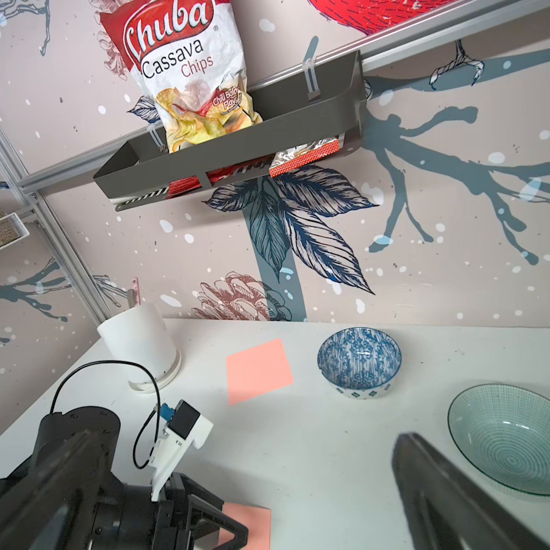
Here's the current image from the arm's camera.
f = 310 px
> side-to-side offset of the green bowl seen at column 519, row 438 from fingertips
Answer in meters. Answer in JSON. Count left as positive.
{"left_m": -0.302}
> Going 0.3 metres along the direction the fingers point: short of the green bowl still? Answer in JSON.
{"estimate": false}
